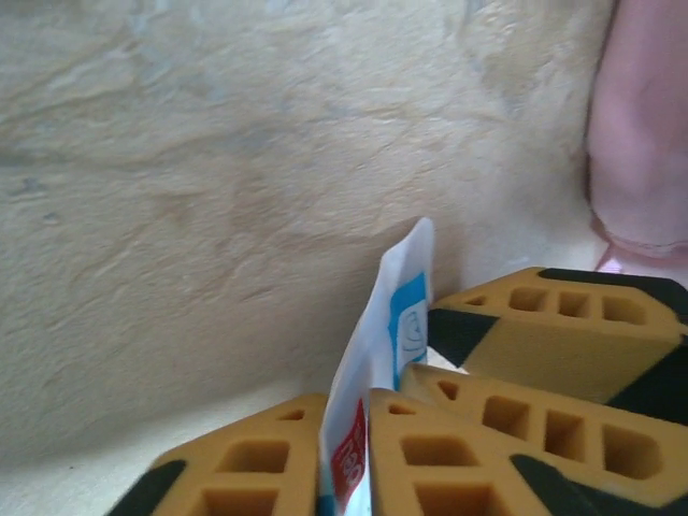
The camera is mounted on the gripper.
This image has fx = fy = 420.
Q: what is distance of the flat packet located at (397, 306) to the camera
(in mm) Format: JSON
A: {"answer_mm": 107}
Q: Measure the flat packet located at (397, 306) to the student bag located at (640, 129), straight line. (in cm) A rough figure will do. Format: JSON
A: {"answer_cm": 10}
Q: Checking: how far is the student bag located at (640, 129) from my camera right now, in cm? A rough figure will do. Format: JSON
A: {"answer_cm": 13}
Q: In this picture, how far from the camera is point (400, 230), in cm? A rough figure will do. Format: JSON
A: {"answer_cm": 11}
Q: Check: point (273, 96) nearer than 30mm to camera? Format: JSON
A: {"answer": false}
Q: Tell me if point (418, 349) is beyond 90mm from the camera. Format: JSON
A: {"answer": true}
